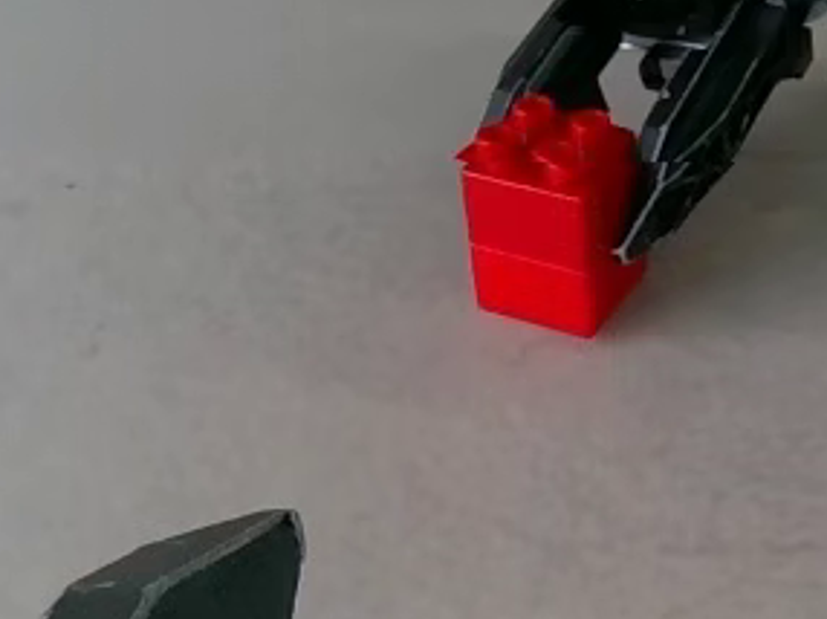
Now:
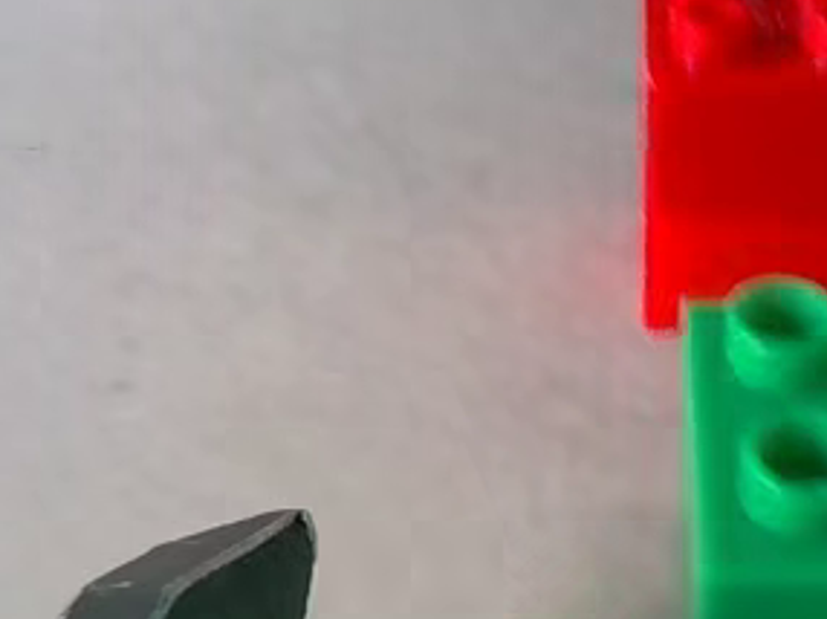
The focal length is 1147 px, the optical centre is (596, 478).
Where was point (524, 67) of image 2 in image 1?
[399, 162]
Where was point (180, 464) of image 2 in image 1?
[129, 410]
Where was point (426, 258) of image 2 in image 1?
[298, 296]
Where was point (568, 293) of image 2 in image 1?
[375, 326]
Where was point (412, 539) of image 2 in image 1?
[246, 463]
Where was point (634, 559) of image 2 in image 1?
[361, 484]
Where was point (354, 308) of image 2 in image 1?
[247, 324]
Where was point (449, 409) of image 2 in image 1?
[286, 392]
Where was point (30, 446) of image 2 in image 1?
[47, 392]
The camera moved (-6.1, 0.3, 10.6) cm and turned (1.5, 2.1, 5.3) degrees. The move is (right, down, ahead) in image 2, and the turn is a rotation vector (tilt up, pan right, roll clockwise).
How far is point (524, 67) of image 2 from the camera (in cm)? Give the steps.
Match in image 1: (399, 162)
Lens distortion: small
Corrected for the turn = (399, 162) rotated by (-1.5, -2.1, -5.3) degrees = (330, 213)
Disparity in x = 330 − 524 = -194 px
Pixels from centre = 330 − 596 = -266 px
Depth = (focal length × move right − pixels from centre × move ahead) / disparity = (1147 × (-6.1) − (-266) × 10.6) / (-194) = (-6996.7 − (-2819.6)) / (-194) = -4177.1 / (-194) = 21.5 cm
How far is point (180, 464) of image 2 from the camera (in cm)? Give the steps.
Match in image 1: (129, 410)
Lens distortion: small
Corrected for the turn = (129, 410) rotated by (-1.5, -2.1, -5.3) degrees = (77, 485)
Disparity in x = 77 − 180 = -103 px
Pixels from centre = 77 − 596 = -519 px
Depth = (focal length × move right − pixels from centre × move ahead) / disparity = (1147 × (-6.1) − (-519) × 10.6) / (-103) = (-6996.7 − (-5501.4)) / (-103) = -1495.3 / (-103) = 14.5 cm
